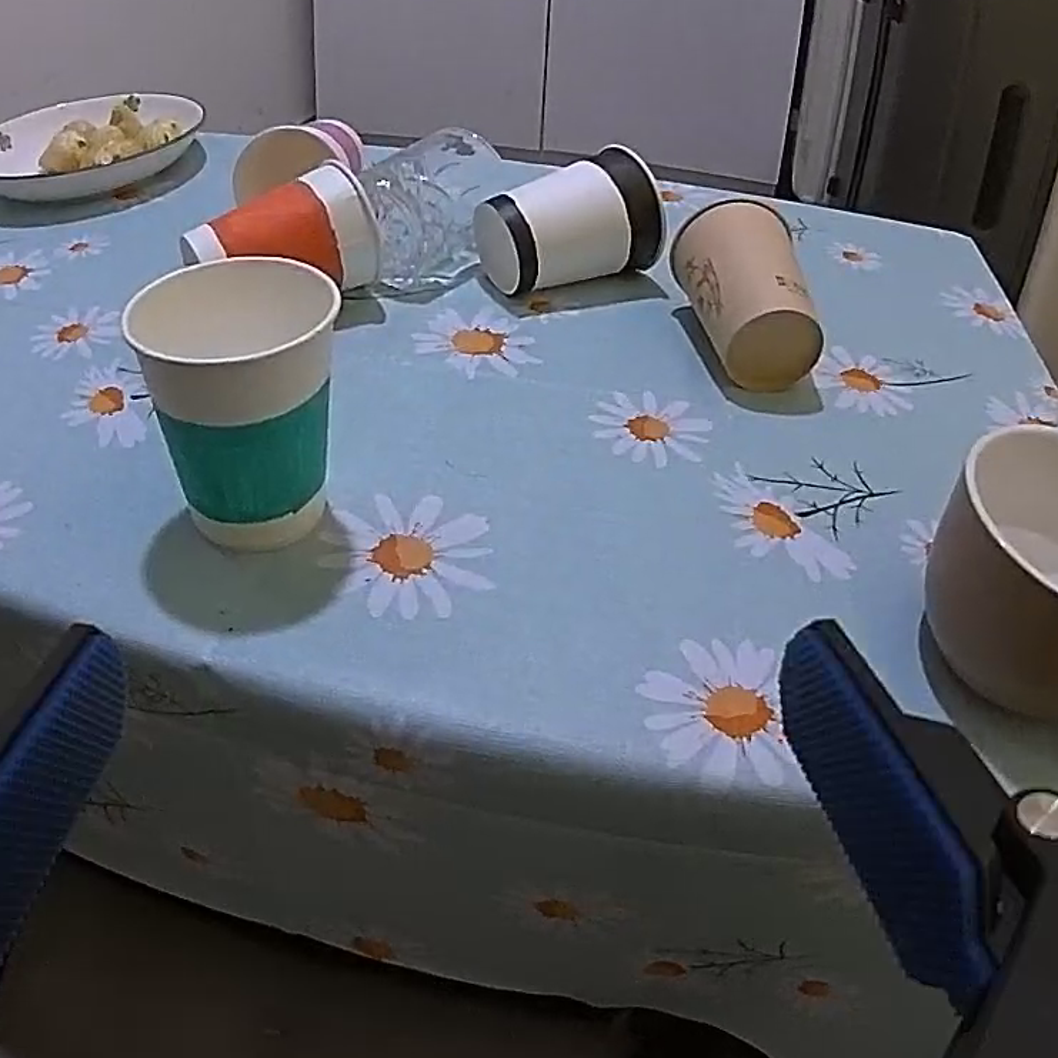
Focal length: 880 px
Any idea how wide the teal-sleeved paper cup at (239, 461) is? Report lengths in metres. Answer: 0.061 m
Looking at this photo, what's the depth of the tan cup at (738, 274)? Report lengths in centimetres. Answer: 40.5 cm
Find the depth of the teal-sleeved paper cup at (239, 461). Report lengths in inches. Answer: 11.5 in
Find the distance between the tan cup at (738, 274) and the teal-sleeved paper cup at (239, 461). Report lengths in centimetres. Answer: 25.3 cm
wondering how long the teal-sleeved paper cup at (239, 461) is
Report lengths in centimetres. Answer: 10.6 cm
